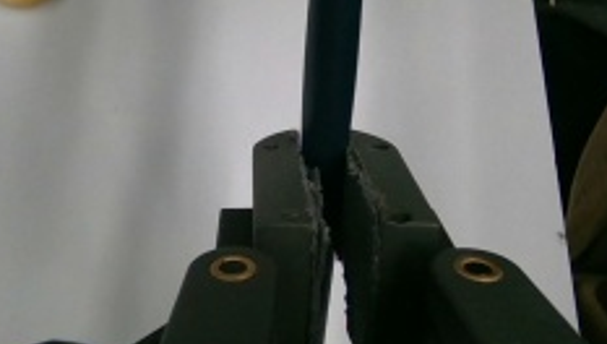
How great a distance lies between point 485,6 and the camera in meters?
0.219

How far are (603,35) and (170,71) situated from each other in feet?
0.844

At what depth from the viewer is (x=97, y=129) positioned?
18.7 cm

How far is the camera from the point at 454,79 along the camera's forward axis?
0.208 metres

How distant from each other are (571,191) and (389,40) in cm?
16.0

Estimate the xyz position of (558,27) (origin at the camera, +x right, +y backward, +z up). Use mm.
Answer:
(154, -347, 88)

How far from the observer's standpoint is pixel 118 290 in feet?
0.573

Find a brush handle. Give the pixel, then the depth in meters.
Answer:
[334, 27], 0.090 meters

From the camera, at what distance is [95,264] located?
0.176 m

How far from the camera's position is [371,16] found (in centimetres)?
21.1

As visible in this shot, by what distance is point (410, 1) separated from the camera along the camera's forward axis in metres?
0.215

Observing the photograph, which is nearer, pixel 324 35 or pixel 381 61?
pixel 324 35

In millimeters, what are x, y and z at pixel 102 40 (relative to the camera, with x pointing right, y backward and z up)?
(-72, -196, 47)

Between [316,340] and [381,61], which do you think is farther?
[381,61]

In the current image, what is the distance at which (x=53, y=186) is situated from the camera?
181mm

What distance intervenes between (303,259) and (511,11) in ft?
0.578

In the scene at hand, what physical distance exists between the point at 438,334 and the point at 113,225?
0.426 feet

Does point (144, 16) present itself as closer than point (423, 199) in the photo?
No
